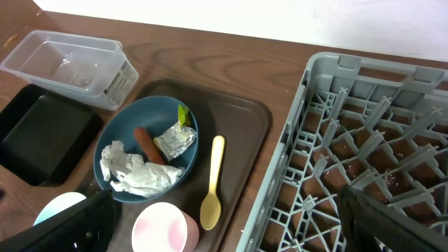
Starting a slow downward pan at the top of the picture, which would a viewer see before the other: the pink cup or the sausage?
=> the sausage
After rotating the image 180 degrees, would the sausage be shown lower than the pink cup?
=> yes
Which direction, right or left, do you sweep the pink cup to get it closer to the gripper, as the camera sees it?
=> right
